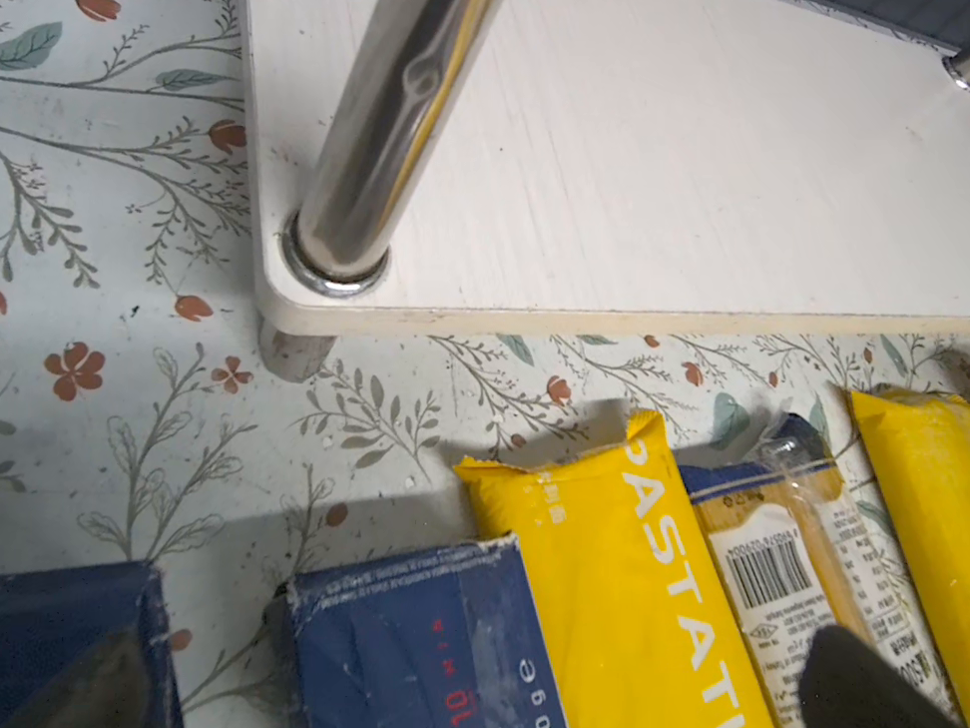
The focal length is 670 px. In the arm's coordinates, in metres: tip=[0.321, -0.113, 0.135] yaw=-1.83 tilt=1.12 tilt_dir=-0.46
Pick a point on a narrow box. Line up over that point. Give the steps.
Narrow box: at (425, 718)
Where the gripper would land: (324, 721)
Error right in the image ≈ 0.024 m
Error up in the image ≈ 0.001 m
Image right, in the arm's axes = (cos(yaw), sin(yaw)) = (cos(-1.83), sin(-1.83)) = (-0.256, -0.967)
Image up, in the arm's axes = (-sin(yaw), cos(yaw)) = (0.967, -0.256)
Move = error right · image right + error up · image up = 0.024 · (-0.256, -0.967) + 0.001 · (0.967, -0.256) = (-0.005, -0.023) m
New position = tip + move = (0.321, -0.113) + (-0.005, -0.023) = (0.316, -0.136) m
Length of the move = √((-0.005)² + (-0.023)²) = 0.024 m
Lined up before moving (within 0.02 m)? 0.024 ≥ 0.02, so no
